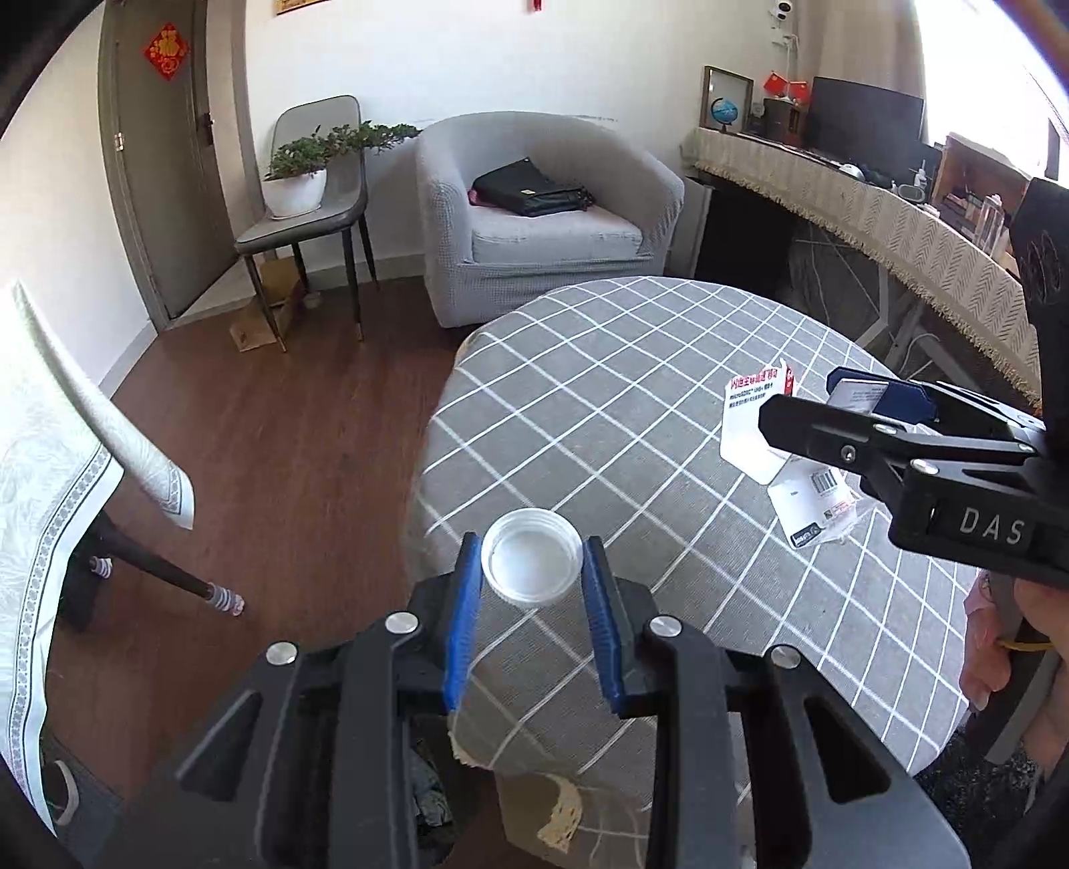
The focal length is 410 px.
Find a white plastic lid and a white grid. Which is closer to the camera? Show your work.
White plastic lid: at (532, 550), depth ≈ 12.1 cm
White grid: at (666, 288), depth ≈ 39.1 cm
Compare the depths: 12.1 < 39.1
Answer: white plastic lid
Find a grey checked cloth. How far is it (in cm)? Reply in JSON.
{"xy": [584, 406], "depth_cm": 26.3}
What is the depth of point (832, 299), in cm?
122.0
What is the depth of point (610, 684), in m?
0.069
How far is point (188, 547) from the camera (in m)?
0.700
